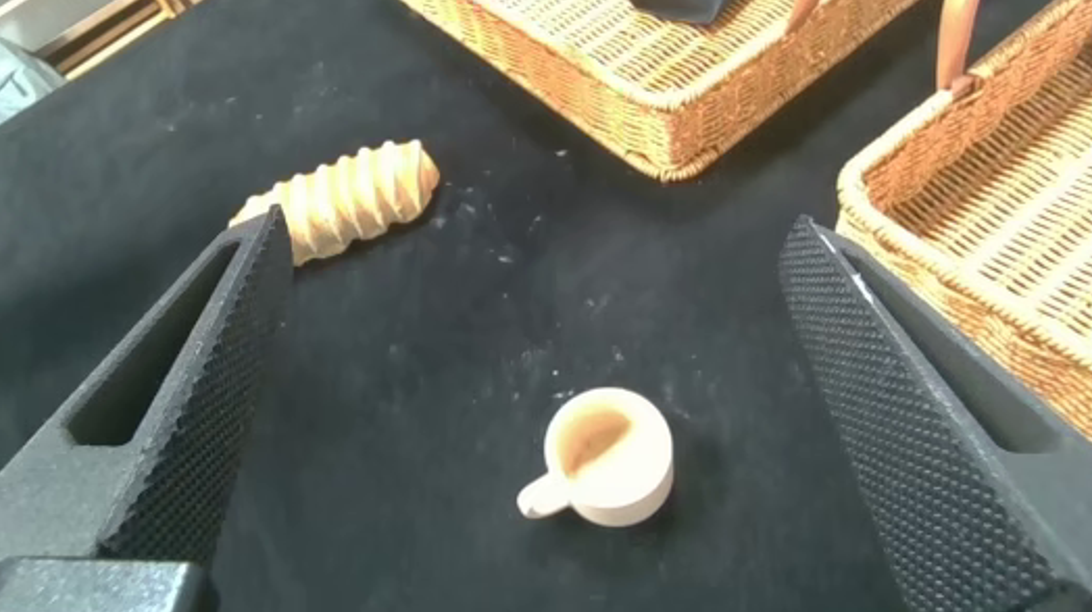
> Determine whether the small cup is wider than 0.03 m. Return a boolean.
True
